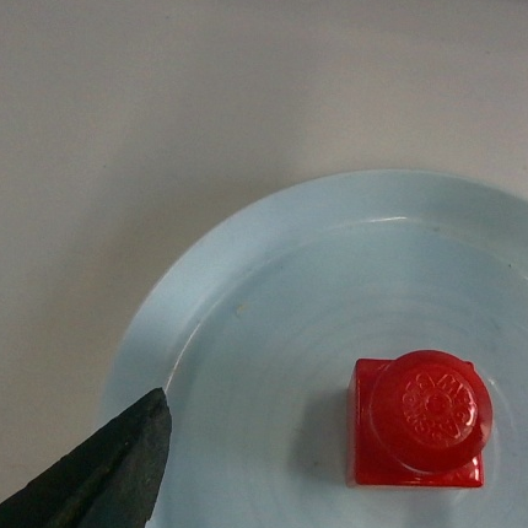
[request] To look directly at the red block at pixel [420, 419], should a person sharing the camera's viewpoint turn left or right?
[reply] right
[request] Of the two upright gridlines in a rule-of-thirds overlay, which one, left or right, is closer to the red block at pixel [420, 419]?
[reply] right
